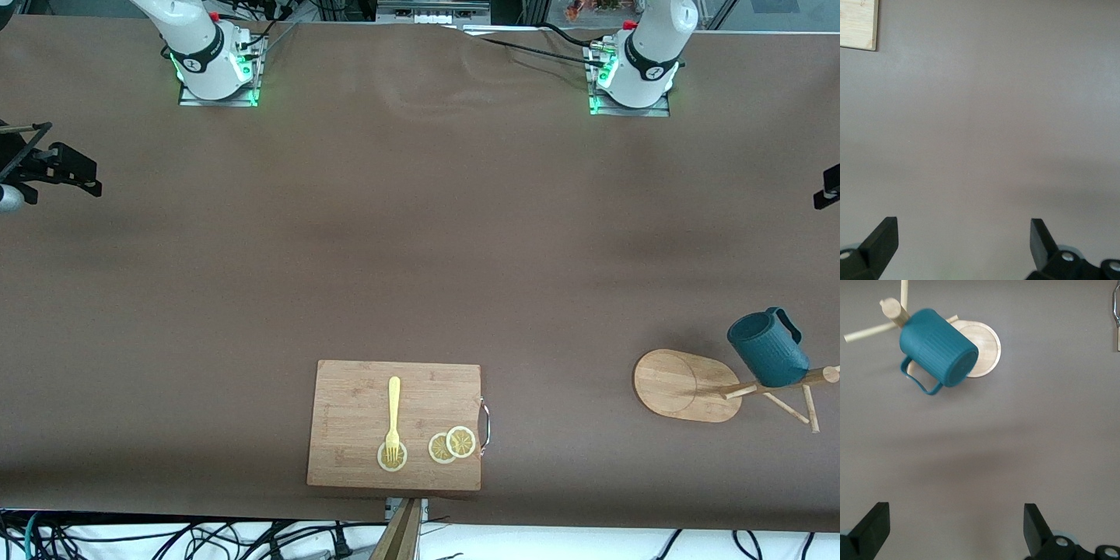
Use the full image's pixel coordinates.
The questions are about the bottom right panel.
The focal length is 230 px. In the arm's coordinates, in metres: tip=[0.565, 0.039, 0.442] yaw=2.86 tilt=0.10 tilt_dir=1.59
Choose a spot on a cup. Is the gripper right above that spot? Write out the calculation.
Cup: at (937, 347)
Going straight down, the gripper lands at: (963, 413)
Error right in the picture ≈ -0.029 m
Error up in the picture ≈ 0.134 m
Picture right, in the arm's axes = (cos(yaw), sin(yaw)) = (cos(2.86), sin(2.86)) = (-0.961, 0.278)
Picture up, in the arm's axes = (-sin(yaw), cos(yaw)) = (-0.278, -0.961)
Move = error right · picture right + error up · picture up = -0.029 · (-0.961, 0.278) + 0.134 · (-0.278, -0.961) = (-0.009, -0.137) m
New position = tip + move = (0.565, 0.039) + (-0.009, -0.137) = (0.556, -0.098) m
Length of the move = √((-0.009)² + (-0.137)²) = 0.137 m
Lined up (within 0.02 m)? 0.137 ≥ 0.02, so no
